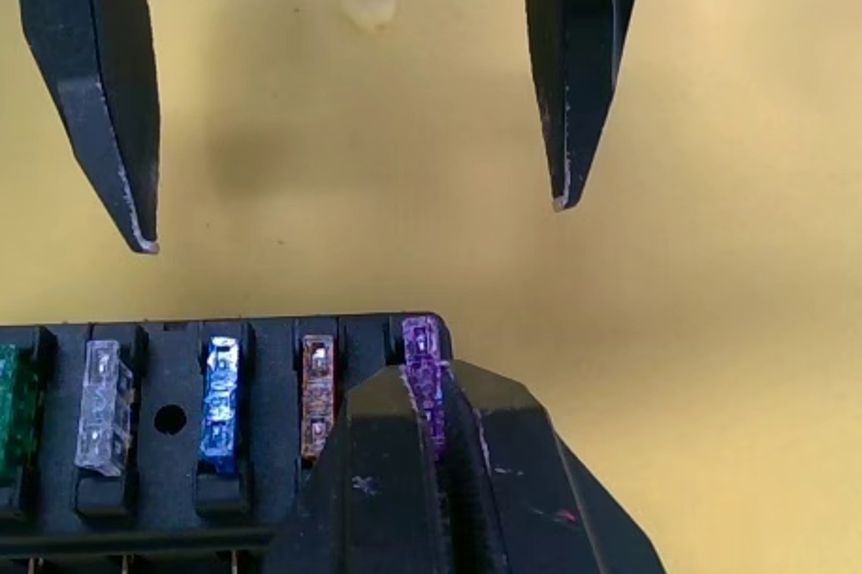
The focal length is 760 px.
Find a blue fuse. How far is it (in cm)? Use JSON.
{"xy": [219, 420], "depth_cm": 10.4}
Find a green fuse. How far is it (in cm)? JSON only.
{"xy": [2, 448], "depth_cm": 10.4}
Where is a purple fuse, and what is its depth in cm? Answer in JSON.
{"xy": [420, 330], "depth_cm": 11.4}
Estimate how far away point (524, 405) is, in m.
0.082
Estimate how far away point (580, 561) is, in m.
0.063
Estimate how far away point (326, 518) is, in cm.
7.0
